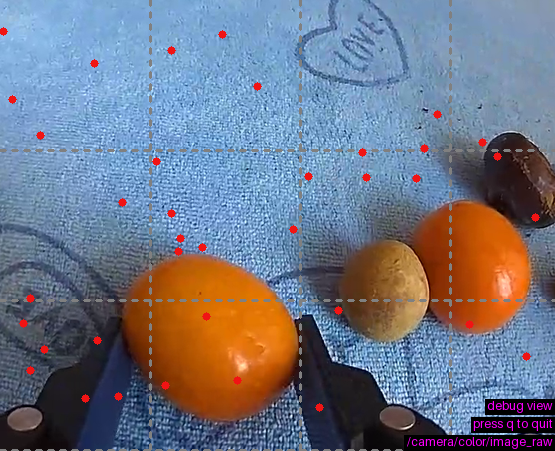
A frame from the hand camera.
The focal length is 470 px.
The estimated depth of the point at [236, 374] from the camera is 3.8 inches.
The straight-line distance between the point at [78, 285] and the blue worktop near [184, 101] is 3.3 inches.
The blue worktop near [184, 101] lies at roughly 6.9 inches from the camera.
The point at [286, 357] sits 4.1 inches from the camera.
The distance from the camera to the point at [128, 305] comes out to 4.1 inches.
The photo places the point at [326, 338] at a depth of 5.3 inches.
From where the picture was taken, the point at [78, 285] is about 5.0 inches away.
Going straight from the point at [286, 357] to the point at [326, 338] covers 1.3 inches.
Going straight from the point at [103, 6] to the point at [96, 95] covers 2.6 inches.
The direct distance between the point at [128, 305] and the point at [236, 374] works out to 1.2 inches.
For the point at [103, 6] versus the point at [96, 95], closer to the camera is the point at [96, 95].
